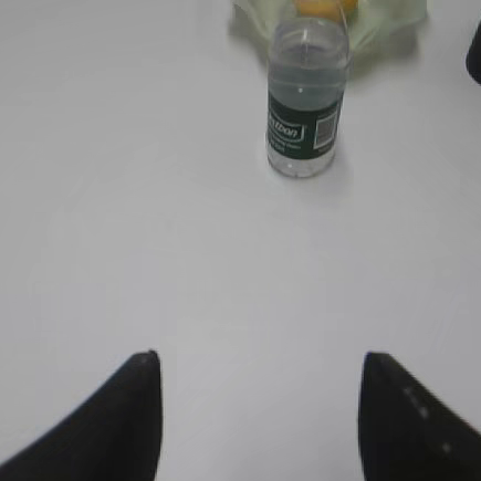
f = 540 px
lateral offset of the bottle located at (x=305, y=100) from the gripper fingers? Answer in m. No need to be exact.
right by 0.04 meters

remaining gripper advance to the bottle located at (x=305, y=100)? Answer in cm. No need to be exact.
30 centimeters

